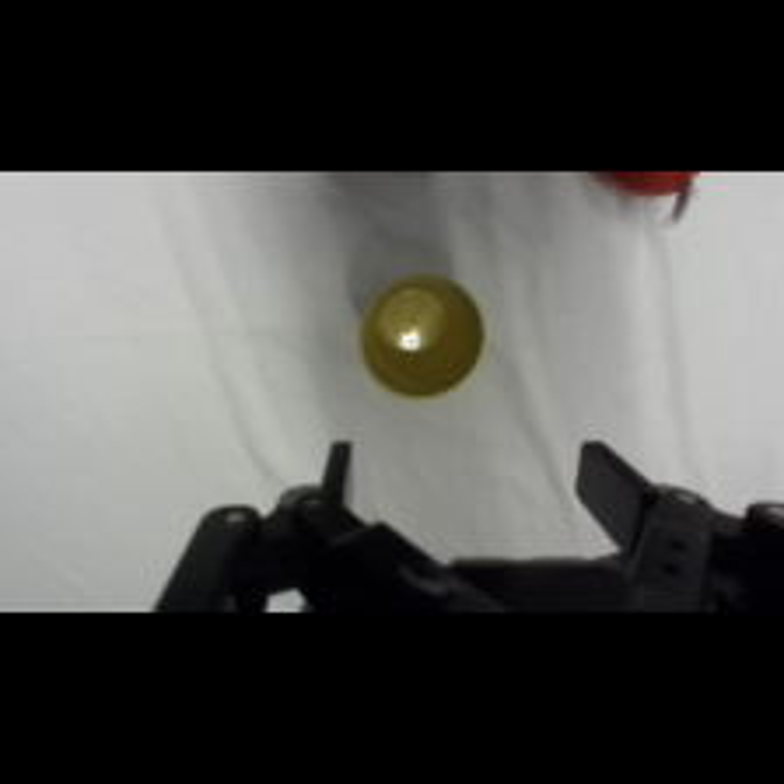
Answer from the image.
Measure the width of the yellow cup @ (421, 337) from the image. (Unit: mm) That'd be about 95 mm.
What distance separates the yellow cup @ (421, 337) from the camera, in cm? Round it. Estimated at 34 cm.
